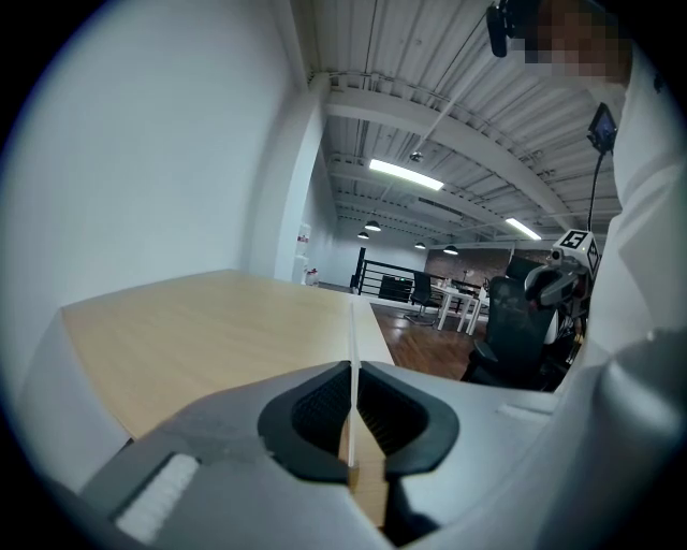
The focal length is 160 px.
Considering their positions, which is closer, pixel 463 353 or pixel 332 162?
pixel 463 353

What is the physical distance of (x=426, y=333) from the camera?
246.6 cm

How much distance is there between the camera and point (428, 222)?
423.2cm

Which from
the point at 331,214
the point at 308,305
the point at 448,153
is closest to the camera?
the point at 308,305

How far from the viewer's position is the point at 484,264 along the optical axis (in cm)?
370.1

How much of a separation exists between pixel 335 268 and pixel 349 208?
5.632 ft

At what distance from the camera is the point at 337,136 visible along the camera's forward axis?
212.3 cm

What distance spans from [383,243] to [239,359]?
4.590 meters

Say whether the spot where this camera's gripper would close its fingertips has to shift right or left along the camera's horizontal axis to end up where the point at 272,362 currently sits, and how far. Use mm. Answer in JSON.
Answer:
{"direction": "left", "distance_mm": 155}

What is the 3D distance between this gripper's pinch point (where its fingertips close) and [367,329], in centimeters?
46.2

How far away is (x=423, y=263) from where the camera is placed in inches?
181.52

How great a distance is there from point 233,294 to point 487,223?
4.891 metres

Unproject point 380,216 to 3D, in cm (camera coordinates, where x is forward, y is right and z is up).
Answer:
(439.0, 99.4, 174.2)

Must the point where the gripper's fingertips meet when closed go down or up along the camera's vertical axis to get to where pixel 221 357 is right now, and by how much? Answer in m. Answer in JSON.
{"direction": "down", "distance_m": 0.102}

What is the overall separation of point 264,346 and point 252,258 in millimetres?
1098

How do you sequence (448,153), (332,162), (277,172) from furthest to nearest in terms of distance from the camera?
(332,162) > (448,153) > (277,172)

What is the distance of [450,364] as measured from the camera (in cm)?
159.5

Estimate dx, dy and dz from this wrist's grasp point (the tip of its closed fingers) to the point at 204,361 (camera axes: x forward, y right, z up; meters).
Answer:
(0.115, -0.269, -0.102)

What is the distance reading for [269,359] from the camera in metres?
0.295

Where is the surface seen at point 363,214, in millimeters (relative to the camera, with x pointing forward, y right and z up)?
(4373, 501, 1786)

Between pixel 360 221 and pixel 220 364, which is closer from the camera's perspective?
pixel 220 364

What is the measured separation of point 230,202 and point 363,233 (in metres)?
3.822

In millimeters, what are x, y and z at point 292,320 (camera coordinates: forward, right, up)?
(492, -168, -137)

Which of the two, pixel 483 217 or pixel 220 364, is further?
pixel 483 217

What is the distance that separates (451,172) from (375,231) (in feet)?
8.189

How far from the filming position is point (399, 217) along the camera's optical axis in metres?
4.350

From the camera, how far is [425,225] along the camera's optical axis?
14.300ft
